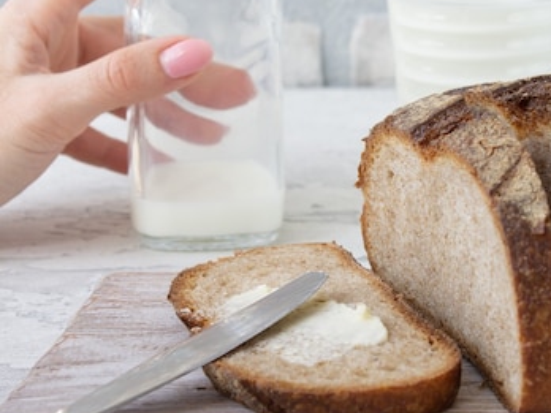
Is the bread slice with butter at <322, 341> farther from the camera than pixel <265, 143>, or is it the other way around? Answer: Pixel <265, 143>
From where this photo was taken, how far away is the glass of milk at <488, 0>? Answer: 87 cm
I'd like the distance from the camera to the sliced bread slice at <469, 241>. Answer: 69 cm
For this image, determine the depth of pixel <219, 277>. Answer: 75 cm
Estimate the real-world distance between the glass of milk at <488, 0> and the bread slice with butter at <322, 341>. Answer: 23 cm
